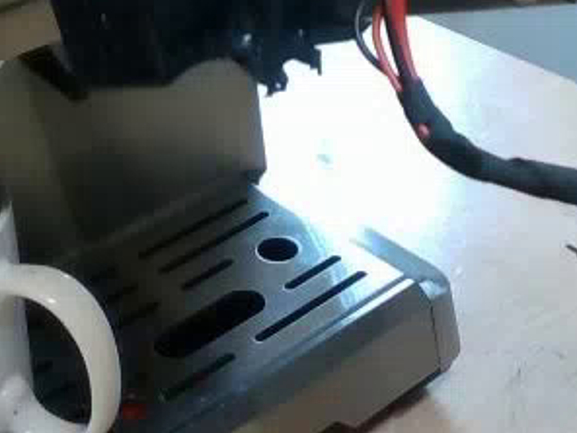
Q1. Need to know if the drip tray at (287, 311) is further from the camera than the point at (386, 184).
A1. no

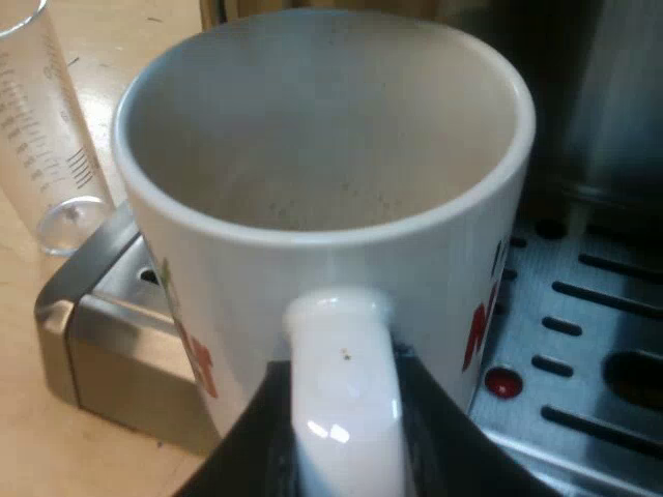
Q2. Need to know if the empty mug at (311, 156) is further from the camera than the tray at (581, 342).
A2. no

